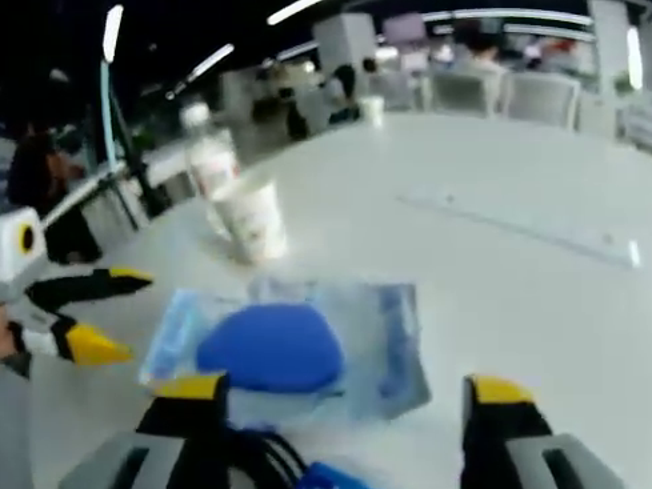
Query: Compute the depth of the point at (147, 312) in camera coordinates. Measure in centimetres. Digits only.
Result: 26.9
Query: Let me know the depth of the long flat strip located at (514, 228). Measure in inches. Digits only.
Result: 9.7
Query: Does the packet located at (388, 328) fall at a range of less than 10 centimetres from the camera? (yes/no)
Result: no
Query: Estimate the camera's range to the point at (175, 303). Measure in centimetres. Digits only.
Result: 22.4
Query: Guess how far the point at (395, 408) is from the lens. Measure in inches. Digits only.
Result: 4.8
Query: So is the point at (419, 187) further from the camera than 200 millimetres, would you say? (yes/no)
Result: yes
